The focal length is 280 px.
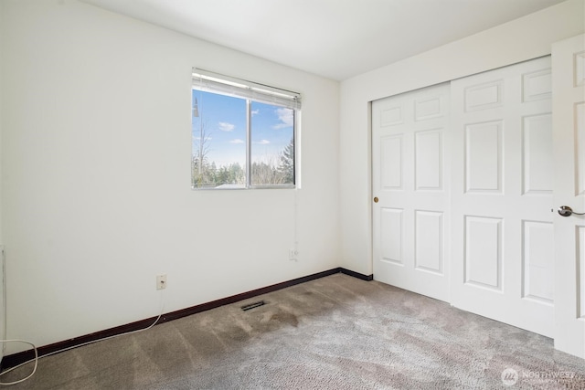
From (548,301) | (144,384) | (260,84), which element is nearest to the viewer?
(144,384)

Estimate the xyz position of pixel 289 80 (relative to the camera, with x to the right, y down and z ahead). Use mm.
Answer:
(-36, -1271, 3158)

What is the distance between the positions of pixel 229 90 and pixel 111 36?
3.19ft

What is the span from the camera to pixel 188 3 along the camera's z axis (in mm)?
2027

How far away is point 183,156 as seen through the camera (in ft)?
8.12

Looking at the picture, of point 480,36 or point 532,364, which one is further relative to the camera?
point 480,36

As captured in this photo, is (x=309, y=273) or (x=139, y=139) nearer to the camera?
(x=139, y=139)

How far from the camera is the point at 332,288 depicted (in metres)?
3.13

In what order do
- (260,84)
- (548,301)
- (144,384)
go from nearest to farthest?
(144,384), (548,301), (260,84)

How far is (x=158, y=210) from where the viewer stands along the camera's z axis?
2.36 m

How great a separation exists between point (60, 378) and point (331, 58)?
10.9 feet

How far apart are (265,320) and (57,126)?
2115 mm

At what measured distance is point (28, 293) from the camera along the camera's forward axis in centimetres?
187

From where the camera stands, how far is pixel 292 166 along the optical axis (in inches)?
130

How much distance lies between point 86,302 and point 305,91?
9.39ft

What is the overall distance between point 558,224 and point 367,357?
1.58m

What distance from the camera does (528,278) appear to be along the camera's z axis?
7.24ft

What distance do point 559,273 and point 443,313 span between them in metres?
0.91

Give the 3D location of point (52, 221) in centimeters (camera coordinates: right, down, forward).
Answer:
(-164, 18, 194)

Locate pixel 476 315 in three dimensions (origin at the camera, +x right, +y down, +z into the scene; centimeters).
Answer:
(159, 104, 246)

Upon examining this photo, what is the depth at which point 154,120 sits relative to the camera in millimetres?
2328

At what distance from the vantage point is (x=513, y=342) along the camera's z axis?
6.70 feet

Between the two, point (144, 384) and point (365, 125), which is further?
point (365, 125)
